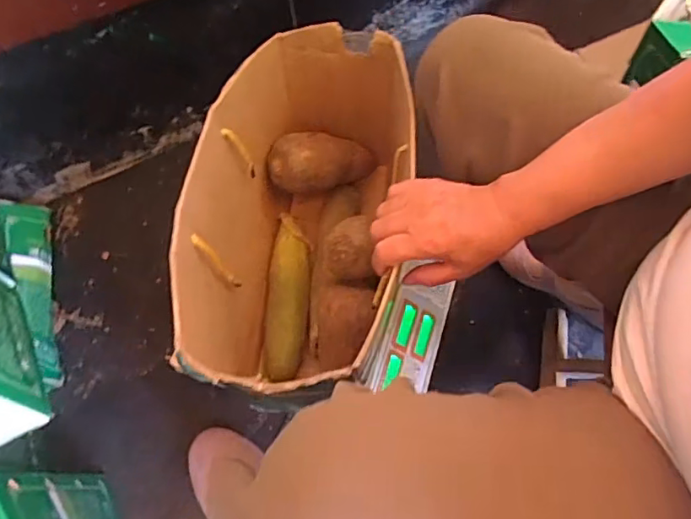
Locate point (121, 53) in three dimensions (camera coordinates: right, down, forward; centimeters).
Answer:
(-29.3, -27.4, 70.1)

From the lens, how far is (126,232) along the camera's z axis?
84.6 cm

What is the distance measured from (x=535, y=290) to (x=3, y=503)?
0.652 meters

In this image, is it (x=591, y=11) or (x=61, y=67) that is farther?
(x=591, y=11)

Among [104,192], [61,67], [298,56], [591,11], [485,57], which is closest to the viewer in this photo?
[485,57]

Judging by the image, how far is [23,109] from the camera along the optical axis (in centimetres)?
71.5

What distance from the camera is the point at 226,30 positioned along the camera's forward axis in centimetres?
73.6

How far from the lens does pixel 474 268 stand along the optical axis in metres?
0.443

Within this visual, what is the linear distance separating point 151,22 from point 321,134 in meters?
0.260

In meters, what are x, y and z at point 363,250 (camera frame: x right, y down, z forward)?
(0.021, -0.012, 0.570)

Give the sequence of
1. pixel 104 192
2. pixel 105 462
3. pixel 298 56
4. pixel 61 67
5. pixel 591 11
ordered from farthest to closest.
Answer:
1. pixel 591 11
2. pixel 104 192
3. pixel 105 462
4. pixel 61 67
5. pixel 298 56

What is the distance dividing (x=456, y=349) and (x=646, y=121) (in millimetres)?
455

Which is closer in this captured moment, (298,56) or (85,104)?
(298,56)

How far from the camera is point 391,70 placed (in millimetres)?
577

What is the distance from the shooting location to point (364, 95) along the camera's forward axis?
64.9 centimetres

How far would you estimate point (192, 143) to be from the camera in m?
0.908

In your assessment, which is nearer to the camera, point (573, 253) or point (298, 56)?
point (573, 253)

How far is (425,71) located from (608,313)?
0.976ft

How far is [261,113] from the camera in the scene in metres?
0.600

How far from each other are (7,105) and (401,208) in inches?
22.10

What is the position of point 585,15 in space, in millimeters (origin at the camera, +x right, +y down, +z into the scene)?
(533, -539, 1084)

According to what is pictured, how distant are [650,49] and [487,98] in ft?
1.292

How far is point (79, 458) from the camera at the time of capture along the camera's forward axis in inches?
29.96
